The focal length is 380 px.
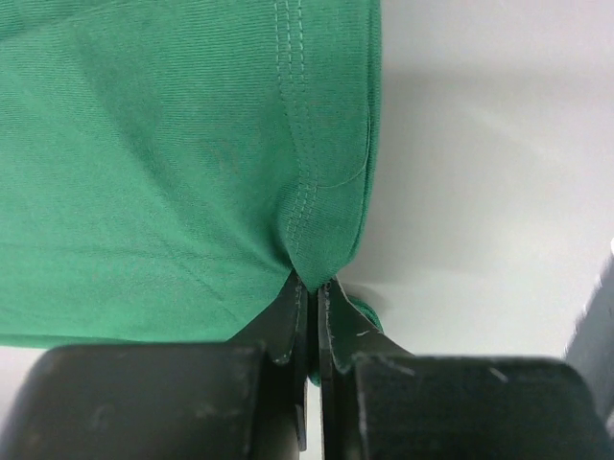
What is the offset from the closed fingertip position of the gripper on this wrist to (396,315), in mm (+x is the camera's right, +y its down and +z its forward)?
(34, 15, 3)

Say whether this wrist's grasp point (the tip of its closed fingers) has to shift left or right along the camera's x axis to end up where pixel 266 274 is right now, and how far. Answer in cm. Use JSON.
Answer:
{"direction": "left", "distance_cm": 1.9}

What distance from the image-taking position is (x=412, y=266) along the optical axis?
13.8 centimetres

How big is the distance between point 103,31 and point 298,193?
7.4 centimetres

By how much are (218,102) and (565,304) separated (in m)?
0.136

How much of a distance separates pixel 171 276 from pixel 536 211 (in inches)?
5.52

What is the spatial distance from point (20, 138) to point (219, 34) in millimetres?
88

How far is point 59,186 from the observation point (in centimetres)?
14.3

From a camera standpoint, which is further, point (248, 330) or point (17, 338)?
point (17, 338)

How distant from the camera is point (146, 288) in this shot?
168 mm

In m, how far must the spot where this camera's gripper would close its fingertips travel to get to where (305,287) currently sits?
0.028

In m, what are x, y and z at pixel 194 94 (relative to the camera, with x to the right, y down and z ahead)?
(-0.035, -0.041, 0.112)

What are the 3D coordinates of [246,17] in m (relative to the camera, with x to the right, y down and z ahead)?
(-0.017, -0.056, 0.097)

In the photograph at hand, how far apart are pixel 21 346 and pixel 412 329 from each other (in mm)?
226

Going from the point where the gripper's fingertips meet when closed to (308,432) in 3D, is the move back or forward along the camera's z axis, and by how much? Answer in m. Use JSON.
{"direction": "forward", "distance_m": 0.061}

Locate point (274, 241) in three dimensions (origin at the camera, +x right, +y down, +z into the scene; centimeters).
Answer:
(-1.4, 0.4, 13.8)

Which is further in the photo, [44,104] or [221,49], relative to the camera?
[44,104]

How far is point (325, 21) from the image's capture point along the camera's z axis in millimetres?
95

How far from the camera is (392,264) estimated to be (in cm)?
14.0

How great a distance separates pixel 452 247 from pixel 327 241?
0.044m

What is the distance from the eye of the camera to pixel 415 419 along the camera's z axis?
3.0cm

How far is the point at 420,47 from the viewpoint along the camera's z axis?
0.329ft

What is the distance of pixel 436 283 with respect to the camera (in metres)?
0.139

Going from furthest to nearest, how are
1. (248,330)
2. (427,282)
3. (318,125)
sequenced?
1. (427,282)
2. (318,125)
3. (248,330)

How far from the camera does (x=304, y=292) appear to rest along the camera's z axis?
0.379 feet

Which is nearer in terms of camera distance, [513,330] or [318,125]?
[318,125]

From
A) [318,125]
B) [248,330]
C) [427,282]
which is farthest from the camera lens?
[427,282]
